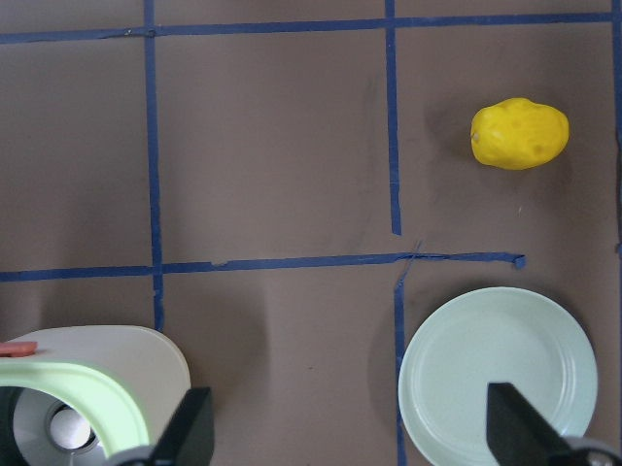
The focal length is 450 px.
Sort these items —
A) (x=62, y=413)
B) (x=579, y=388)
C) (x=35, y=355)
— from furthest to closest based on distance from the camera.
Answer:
(x=579, y=388)
(x=62, y=413)
(x=35, y=355)

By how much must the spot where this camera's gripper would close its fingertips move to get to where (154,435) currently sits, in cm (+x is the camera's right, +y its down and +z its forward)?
(-12.6, 8.5, 15.7)

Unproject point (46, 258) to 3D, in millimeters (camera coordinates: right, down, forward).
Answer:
(-277, 29, 458)

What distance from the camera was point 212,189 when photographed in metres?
0.460

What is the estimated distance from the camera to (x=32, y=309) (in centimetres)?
45.8

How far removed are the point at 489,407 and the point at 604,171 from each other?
16.62 inches

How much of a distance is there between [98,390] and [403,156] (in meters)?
0.340

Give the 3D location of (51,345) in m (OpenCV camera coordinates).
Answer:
(-0.211, 0.092, 0.357)

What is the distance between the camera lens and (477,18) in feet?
1.515

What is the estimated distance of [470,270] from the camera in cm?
46.7

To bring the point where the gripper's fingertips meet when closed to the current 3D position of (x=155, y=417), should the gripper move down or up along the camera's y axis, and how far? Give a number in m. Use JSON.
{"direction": "down", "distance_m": 0.077}

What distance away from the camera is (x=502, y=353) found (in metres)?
0.462

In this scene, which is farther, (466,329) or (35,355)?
(466,329)

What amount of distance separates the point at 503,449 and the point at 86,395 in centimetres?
25.9

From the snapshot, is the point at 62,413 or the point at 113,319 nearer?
the point at 62,413

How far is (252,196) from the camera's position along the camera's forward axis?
1.512ft

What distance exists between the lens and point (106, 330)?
416 millimetres

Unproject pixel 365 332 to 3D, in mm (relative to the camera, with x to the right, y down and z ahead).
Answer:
(51, 107, 466)

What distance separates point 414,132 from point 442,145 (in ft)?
0.105

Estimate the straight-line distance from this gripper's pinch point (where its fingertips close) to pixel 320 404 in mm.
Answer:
330

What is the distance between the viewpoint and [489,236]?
18.38 inches

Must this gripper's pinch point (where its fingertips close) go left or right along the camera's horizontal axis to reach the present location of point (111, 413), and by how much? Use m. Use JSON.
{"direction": "left", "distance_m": 0.144}

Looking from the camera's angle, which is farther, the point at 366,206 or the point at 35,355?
the point at 366,206

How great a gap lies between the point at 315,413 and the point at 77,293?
274 mm

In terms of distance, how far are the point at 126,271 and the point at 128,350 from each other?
117 millimetres

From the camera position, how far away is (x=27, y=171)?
17.92 inches

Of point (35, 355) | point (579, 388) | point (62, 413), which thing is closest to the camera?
point (35, 355)
